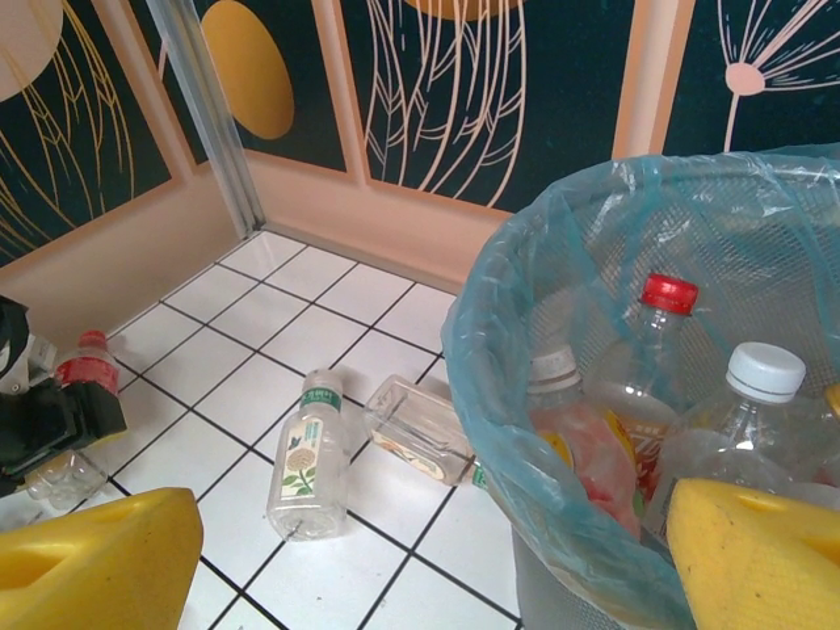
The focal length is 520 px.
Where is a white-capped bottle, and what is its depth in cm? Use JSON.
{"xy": [307, 498], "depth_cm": 41.2}
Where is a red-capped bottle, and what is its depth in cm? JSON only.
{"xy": [634, 379], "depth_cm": 33.7}
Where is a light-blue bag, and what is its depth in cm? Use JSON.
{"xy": [739, 223], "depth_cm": 29.7}
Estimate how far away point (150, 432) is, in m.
0.551
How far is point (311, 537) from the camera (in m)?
0.443
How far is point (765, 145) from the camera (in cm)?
40.6
